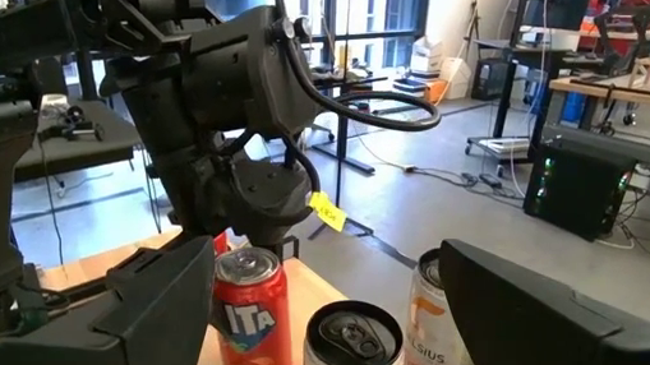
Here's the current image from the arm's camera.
Is the gripper to the right or left of the red can at <249, 276> in the image?

right

As seen in the frame, should the red can at <249, 276> be carried up or down to reach the white can at <351, 360>?

down

Which direction, right or left, would a robot push the red can at <249, 276> to get it to the white can at <351, 360>?

right

Look at the white can at <351, 360>. Is the red can at <249, 276> closer to the camera than that, or farther?

farther

